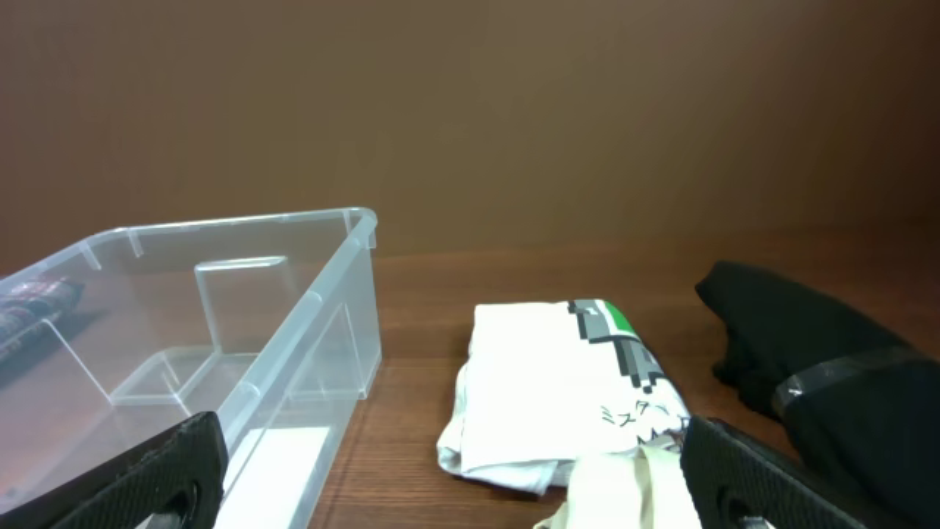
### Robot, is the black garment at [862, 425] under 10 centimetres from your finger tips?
no

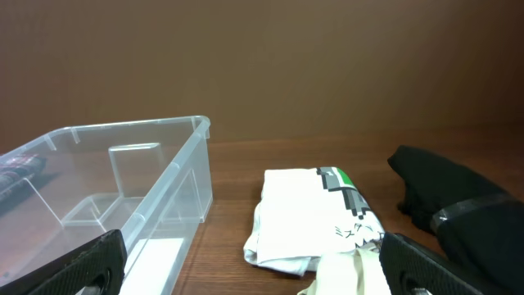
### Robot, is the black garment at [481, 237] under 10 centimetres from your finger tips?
no

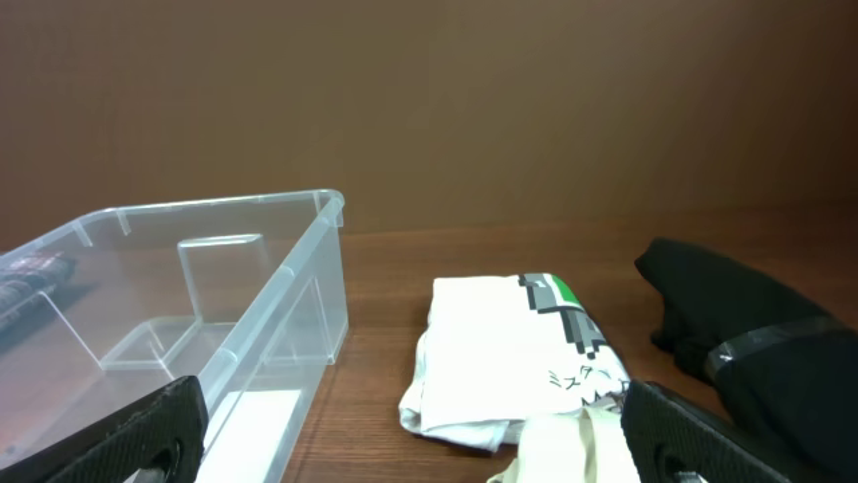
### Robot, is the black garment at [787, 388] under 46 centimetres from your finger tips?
yes

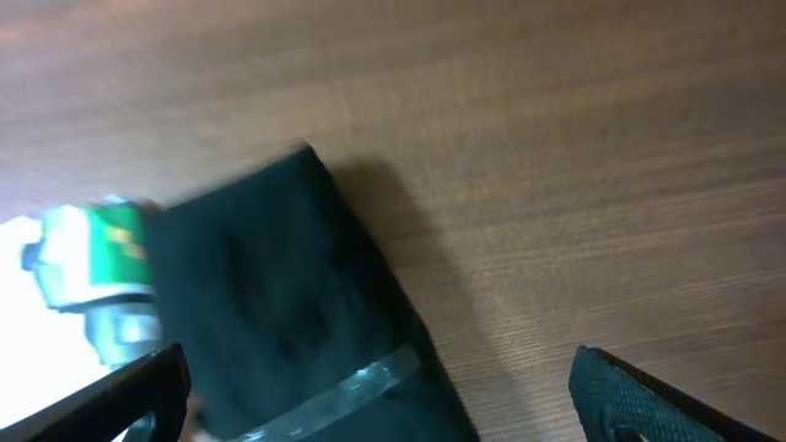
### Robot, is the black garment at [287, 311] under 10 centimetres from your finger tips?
yes

